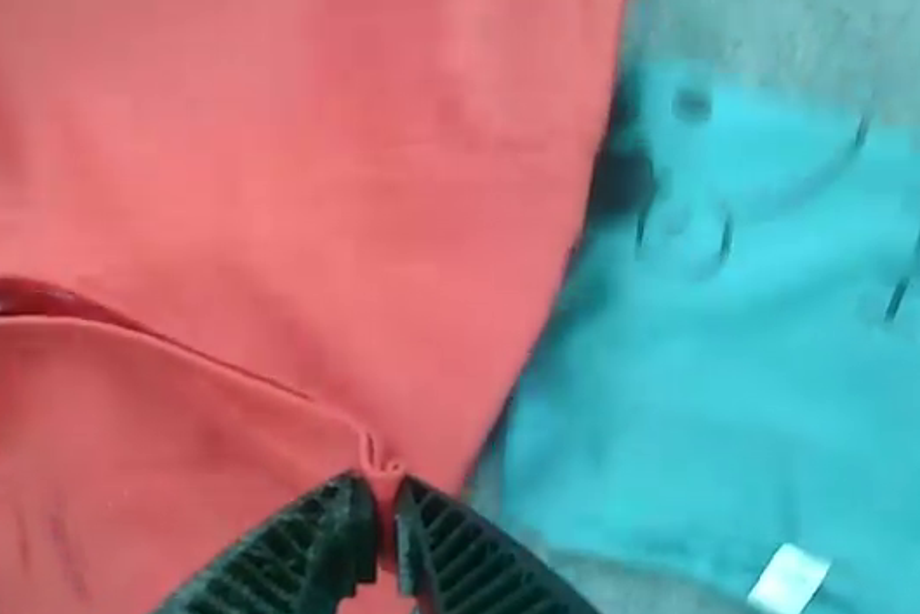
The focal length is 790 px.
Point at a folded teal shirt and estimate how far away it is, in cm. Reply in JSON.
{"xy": [785, 388], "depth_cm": 22.5}
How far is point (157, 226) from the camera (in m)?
0.213
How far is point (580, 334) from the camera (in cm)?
21.8
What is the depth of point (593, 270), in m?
0.218
